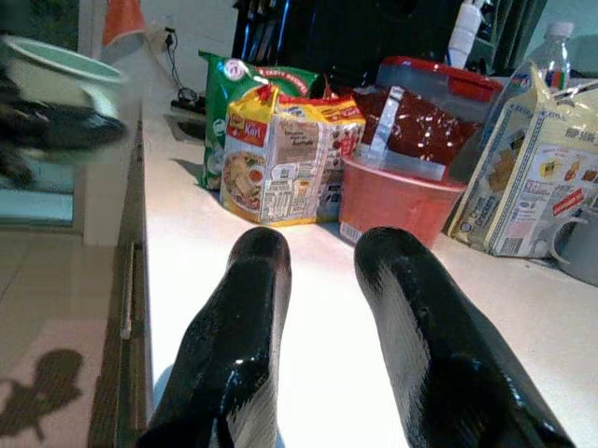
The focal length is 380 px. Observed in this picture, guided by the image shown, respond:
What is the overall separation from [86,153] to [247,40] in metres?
0.552

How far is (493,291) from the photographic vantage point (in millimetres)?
364

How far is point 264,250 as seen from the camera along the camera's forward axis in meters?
0.095

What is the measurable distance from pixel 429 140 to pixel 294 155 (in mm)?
179

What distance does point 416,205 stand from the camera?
361 mm

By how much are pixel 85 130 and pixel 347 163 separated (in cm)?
24.0

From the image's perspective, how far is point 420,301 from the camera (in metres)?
0.069

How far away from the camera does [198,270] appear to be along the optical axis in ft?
0.922

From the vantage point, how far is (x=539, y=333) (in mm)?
296

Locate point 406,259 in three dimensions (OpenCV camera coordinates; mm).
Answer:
(24, 9, 83)

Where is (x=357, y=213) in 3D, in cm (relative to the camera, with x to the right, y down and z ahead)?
(6.0, -0.5, 38.8)

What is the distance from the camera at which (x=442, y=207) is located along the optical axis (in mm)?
372

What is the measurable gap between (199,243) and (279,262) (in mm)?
249

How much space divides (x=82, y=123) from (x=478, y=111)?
0.503 meters

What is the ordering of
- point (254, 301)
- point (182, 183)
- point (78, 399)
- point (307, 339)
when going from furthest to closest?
1. point (78, 399)
2. point (182, 183)
3. point (307, 339)
4. point (254, 301)

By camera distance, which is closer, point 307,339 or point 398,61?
point 307,339

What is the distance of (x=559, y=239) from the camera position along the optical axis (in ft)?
1.566

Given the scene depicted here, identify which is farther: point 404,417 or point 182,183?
point 182,183

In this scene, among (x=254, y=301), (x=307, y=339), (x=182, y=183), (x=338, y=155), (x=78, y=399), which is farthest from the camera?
(x=78, y=399)

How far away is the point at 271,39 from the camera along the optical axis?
0.600 m

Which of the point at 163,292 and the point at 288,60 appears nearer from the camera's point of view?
the point at 163,292

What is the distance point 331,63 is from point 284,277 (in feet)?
1.671

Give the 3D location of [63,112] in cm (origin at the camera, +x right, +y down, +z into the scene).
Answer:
(-15.7, -7.0, 25.1)
